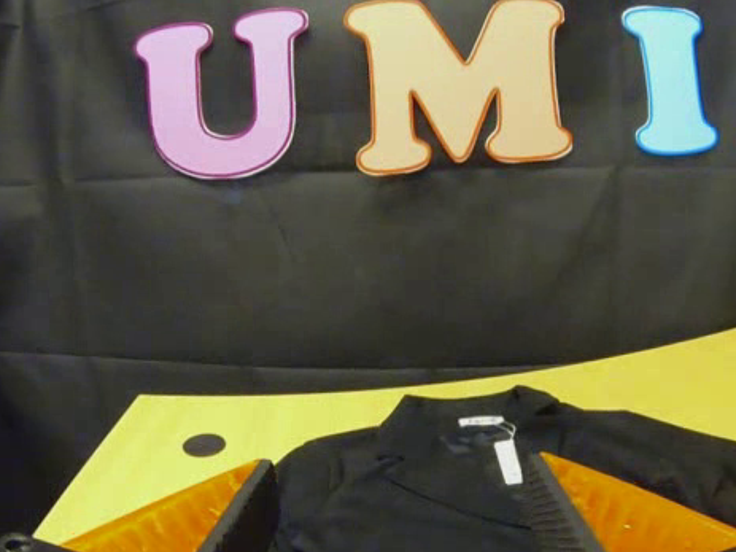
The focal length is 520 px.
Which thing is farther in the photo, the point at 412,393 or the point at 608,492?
the point at 412,393

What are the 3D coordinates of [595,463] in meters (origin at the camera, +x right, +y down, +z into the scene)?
(0.235, 0.234, 0.465)

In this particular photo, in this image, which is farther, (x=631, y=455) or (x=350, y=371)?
(x=350, y=371)

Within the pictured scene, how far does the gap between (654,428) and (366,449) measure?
32.6 centimetres

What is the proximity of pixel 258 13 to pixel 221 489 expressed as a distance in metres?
0.774

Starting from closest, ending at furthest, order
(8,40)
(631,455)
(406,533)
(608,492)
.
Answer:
(608,492) < (406,533) < (631,455) < (8,40)

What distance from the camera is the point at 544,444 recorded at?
507 millimetres

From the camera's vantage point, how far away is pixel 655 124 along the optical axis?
67.6 centimetres

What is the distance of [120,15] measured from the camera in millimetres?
689

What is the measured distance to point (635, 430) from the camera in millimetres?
489

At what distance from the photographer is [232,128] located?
2.400 ft

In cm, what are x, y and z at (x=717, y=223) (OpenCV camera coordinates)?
(58.3, -8.5, 69.1)

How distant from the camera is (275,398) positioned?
26.28 inches

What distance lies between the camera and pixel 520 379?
0.672 meters

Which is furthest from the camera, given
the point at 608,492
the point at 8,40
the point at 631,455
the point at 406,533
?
the point at 8,40

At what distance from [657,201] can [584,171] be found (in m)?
0.140

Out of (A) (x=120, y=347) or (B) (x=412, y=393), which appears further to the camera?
(A) (x=120, y=347)

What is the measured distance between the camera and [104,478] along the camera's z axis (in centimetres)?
46.5

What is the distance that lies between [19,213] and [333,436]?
0.681 metres

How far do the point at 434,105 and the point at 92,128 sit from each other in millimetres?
577

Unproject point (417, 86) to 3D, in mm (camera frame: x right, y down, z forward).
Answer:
(69, -311, 682)

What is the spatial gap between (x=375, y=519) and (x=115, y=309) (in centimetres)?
60.4

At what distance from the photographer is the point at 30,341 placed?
76.1 centimetres
